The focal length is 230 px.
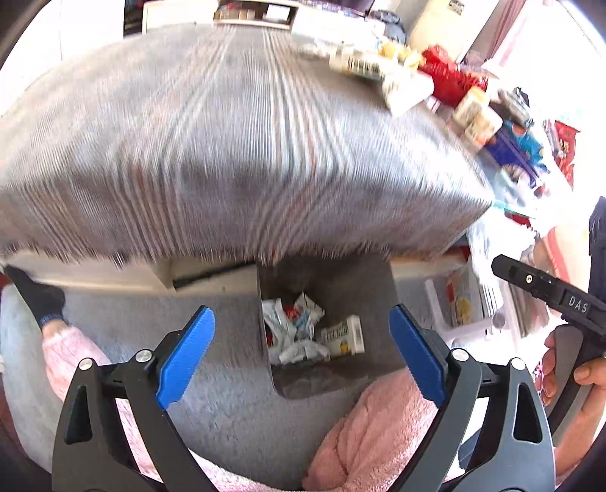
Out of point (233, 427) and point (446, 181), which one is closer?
point (446, 181)

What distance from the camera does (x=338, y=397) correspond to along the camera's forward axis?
41.8 centimetres

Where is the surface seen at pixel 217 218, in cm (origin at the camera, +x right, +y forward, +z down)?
(-7.2, 18.5, -2.1)

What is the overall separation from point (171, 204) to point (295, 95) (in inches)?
6.24

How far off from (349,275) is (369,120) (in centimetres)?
27.5

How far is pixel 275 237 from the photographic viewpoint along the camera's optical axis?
234mm

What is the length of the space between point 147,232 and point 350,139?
19.9 centimetres

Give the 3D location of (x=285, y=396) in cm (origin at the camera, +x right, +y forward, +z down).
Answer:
(-2.0, 21.2, 16.3)

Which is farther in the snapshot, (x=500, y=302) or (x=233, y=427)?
(x=500, y=302)

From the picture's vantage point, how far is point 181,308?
0.412 meters

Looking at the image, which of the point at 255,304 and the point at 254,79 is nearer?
the point at 254,79

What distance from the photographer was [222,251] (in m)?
0.241

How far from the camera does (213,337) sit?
0.414 meters

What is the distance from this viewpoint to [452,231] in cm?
28.7

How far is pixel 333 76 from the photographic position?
0.265 metres

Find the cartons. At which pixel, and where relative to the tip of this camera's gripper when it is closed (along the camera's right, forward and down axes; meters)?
[364, 66], offset (0.082, 0.112, -0.276)

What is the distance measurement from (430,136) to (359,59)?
0.144 m

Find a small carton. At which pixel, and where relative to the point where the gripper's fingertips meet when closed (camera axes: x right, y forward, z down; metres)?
(343, 335), offset (0.071, 0.264, 0.130)

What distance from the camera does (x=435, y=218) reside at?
24.8 cm
